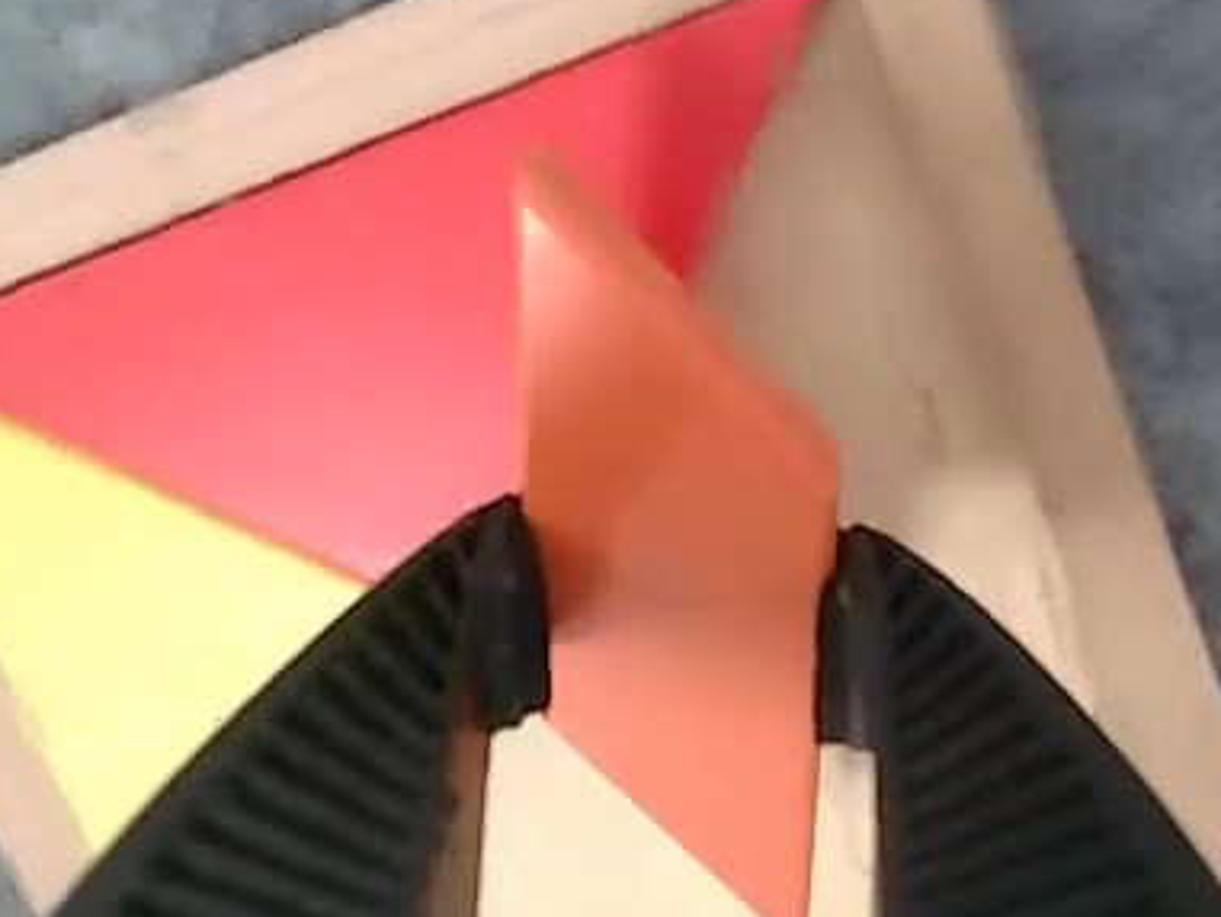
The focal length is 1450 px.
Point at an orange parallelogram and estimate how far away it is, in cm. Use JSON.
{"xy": [664, 495], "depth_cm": 12.1}
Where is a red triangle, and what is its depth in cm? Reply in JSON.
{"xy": [318, 341], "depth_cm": 14.6}
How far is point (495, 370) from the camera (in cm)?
14.4
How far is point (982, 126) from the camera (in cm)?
13.2
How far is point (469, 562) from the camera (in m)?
0.117
